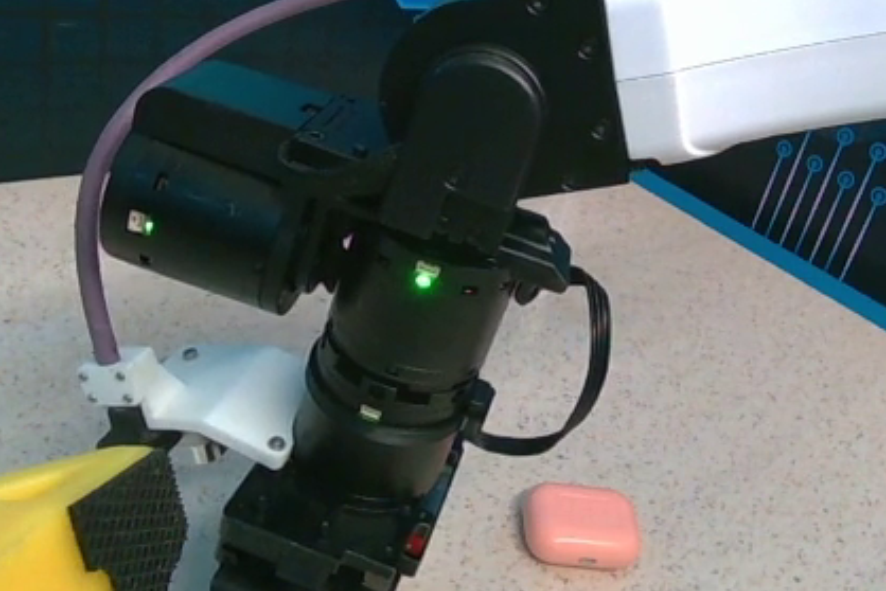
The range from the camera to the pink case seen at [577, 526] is 41 cm.
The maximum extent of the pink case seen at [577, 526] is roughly 6 cm.
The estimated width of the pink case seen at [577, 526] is 4 cm.
